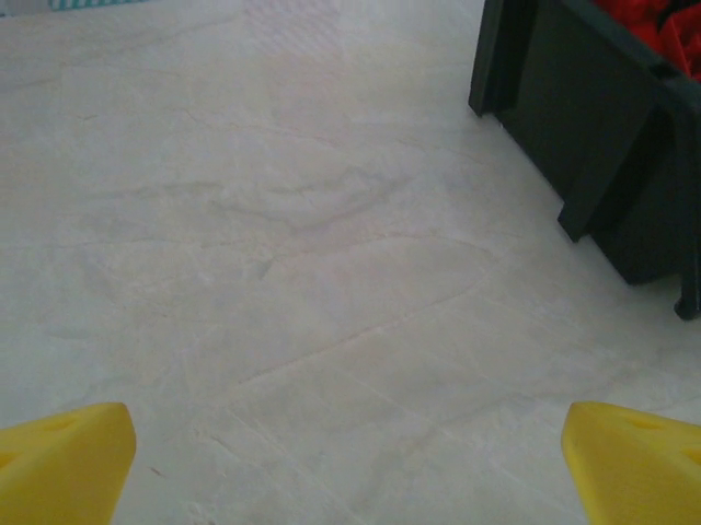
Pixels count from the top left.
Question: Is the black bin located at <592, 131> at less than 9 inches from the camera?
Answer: yes

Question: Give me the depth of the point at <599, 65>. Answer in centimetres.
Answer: approx. 14.8 centimetres

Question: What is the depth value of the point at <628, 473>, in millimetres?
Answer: approx. 73 millimetres

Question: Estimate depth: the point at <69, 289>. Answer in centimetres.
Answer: approx. 19.7 centimetres

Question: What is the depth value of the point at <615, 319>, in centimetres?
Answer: approx. 16.5 centimetres

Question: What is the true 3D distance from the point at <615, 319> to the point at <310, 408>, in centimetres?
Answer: approx. 12.2 centimetres

